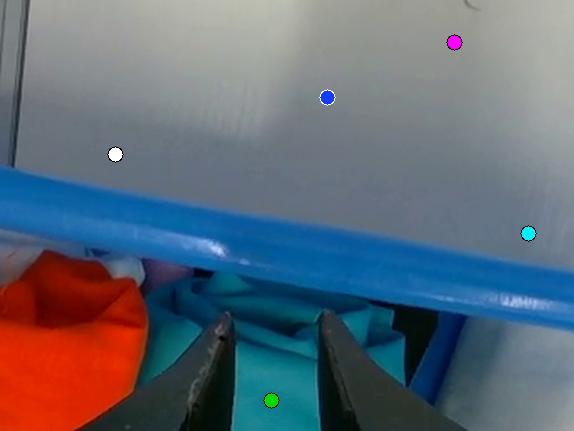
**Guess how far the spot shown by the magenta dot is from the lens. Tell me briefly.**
Its depth is about 29.6 cm.

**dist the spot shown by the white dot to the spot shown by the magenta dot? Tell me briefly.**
Just about 16.3 cm.

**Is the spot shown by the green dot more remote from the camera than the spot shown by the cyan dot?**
no

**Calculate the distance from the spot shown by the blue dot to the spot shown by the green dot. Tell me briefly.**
Somewhere around 14.0 cm.

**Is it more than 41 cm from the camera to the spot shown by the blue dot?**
no

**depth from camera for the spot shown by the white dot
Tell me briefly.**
30.7 cm.

